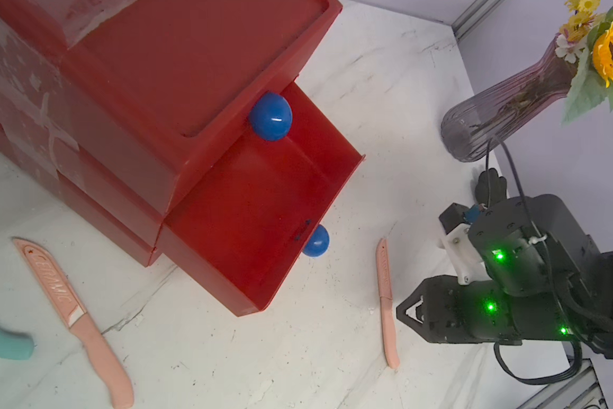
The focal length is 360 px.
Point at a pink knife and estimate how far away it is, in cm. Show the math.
Location: (52, 279)
Edges: (30, 242), (130, 406)
Span in pixels = sqrt((130 - 30)^2 + (406 - 242)^2) = 192 px
Actual span ≈ 16.5 cm
Depth = focal length * actual span / span in pixels = 360 * 16.5 / 192 = 30.9 cm
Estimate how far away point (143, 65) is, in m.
0.180
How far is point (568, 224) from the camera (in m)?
0.280
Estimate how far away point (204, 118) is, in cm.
19.2
